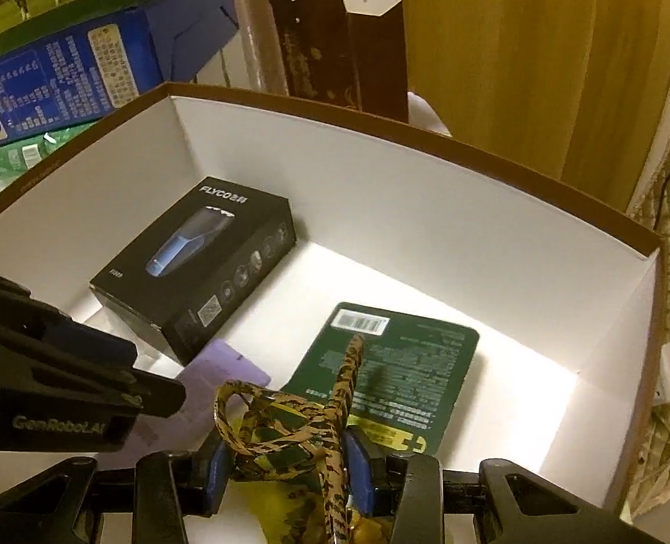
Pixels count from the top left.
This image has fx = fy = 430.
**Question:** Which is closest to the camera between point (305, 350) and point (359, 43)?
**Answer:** point (305, 350)

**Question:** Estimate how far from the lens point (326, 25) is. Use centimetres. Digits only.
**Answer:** 31.0

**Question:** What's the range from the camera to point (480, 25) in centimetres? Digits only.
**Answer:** 45.1

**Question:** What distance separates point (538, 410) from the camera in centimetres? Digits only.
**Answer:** 22.1

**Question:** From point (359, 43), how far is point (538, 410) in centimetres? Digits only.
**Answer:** 29.4

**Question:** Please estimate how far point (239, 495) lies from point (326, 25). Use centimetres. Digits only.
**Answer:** 33.7

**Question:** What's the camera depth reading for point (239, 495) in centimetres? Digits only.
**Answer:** 19.1

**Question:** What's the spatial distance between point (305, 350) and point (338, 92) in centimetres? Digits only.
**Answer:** 22.9

